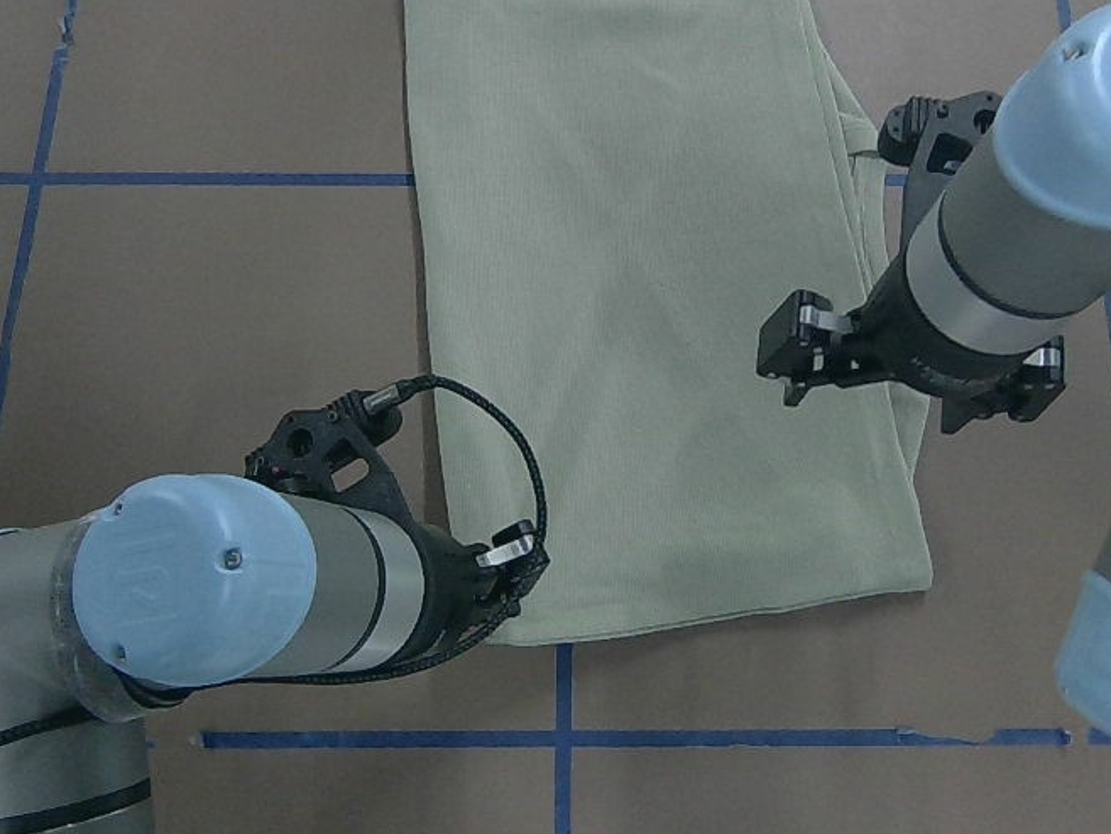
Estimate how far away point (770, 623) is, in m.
0.787
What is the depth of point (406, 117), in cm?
90.7
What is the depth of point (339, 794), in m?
0.742
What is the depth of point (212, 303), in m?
0.860
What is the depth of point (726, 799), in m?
0.745
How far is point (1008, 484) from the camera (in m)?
0.820
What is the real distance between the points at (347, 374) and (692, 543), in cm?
27.2
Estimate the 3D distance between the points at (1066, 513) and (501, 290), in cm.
42.3
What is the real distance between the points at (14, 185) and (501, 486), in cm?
44.9
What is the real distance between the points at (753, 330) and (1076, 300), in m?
0.396
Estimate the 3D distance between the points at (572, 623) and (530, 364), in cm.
18.4
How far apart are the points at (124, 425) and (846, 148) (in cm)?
56.4
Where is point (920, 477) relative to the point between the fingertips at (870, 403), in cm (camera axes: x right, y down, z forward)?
6.7, 6.1, 13.7
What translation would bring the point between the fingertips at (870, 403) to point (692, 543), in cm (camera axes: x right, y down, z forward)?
-9.4, 10.0, 10.2
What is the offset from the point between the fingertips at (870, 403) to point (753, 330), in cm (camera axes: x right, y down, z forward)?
-4.5, -4.1, 17.1
